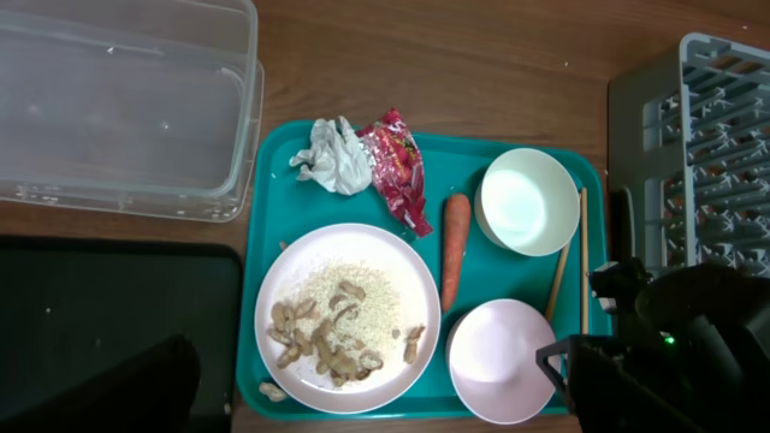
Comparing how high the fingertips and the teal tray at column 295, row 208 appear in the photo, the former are lower.
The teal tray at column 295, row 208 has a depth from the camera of 42 centimeters.
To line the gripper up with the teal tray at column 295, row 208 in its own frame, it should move 10 centimeters to the left and 10 centimeters down.
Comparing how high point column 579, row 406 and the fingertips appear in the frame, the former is lower.
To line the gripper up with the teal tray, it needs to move 10 centimeters to the left.
